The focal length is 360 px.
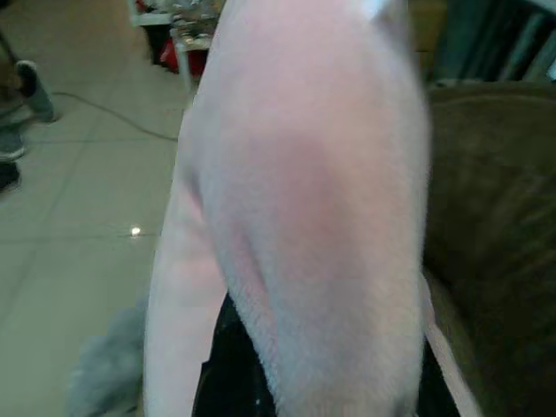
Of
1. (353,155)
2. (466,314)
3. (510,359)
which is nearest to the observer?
(353,155)

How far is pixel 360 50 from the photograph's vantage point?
7.1 centimetres

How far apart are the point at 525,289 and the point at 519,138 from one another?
209 millimetres

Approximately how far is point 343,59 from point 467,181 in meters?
0.559

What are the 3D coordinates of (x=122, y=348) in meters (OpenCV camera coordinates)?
(-0.250, 0.225, 0.580)

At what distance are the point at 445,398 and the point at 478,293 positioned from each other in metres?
0.569

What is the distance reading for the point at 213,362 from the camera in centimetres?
6.3

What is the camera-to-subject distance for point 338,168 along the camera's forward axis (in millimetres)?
61

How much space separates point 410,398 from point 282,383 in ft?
0.068

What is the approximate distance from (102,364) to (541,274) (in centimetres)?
63.5

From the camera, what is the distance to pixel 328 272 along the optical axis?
0.058m

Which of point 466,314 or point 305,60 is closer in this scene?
point 305,60

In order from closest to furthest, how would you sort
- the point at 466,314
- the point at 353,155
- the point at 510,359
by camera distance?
the point at 353,155, the point at 510,359, the point at 466,314

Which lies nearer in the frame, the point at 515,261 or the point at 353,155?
the point at 353,155

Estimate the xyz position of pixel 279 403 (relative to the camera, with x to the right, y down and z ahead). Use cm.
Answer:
(0.0, 3.2, 5.8)

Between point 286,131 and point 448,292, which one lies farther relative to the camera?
point 448,292

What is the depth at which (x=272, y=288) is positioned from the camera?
6.1 centimetres

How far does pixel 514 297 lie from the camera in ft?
1.586

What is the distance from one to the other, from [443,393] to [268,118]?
0.057 meters

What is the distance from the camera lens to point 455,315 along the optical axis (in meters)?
0.585

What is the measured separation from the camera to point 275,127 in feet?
0.215

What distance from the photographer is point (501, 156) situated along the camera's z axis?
1.703ft

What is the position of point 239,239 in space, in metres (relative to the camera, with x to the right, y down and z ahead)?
(-0.007, 0.006, 0.065)
